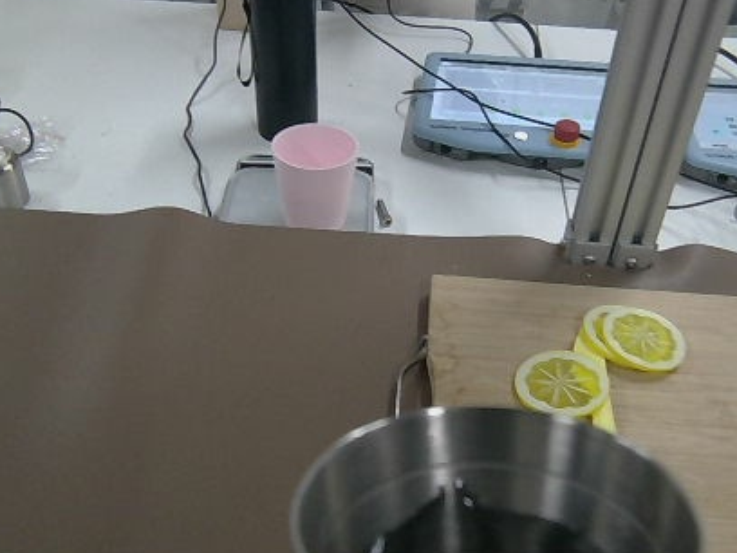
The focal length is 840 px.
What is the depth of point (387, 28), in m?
1.233
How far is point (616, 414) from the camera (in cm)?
51.9
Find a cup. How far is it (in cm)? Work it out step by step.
Location: (315, 154)
Edge pixels: (277, 176), (353, 176)
Span in the image = 353 - 277 = 76 px
Real span ≈ 6.6 cm
Distance from the camera = focal length × real span / span in the image = 840 × 6.6 / 76 = 72.9 cm
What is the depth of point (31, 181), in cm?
88.7
